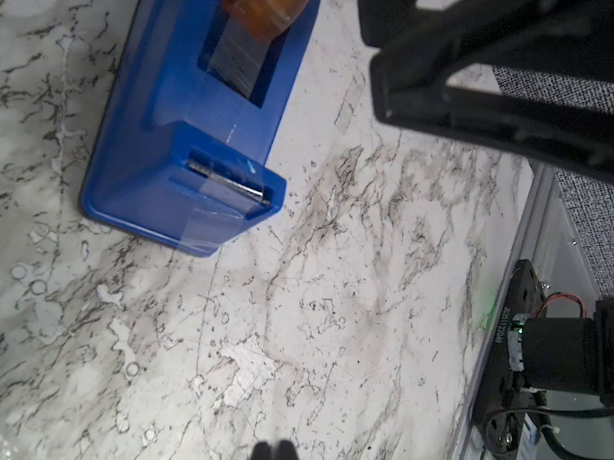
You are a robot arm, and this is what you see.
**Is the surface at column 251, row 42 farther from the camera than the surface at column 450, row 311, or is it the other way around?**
The surface at column 450, row 311

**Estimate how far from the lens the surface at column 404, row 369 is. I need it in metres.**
About 0.283 m

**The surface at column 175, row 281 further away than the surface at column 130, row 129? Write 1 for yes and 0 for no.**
1

